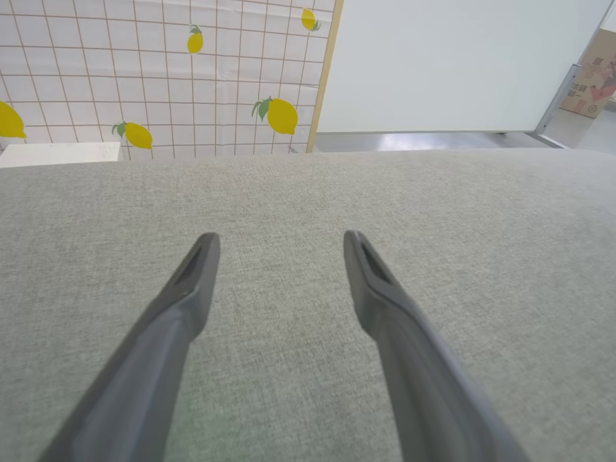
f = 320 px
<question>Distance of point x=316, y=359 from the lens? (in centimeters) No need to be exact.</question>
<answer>About 12 cm.</answer>
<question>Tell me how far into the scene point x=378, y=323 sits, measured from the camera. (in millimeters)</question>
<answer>About 81 mm.</answer>
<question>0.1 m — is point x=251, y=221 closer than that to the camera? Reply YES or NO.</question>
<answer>NO.</answer>
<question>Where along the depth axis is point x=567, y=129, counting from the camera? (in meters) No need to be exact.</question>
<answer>About 1.86 m.</answer>
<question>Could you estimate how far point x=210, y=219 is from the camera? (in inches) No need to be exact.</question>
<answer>About 7 in.</answer>
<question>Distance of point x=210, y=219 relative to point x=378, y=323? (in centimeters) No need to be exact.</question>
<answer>About 12 cm.</answer>
